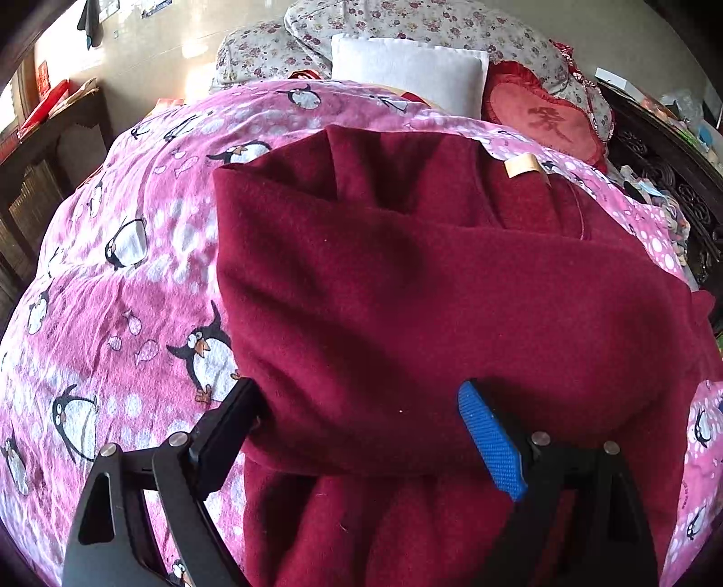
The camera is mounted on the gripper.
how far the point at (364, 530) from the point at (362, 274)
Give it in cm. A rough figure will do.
around 11 centimetres

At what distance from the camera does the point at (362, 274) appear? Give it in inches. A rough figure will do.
around 5 inches

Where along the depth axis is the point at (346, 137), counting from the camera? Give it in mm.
around 138 millimetres

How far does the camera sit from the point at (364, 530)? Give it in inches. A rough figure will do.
around 3 inches

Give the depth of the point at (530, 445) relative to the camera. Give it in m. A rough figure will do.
around 0.06 metres

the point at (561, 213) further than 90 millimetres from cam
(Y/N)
Y

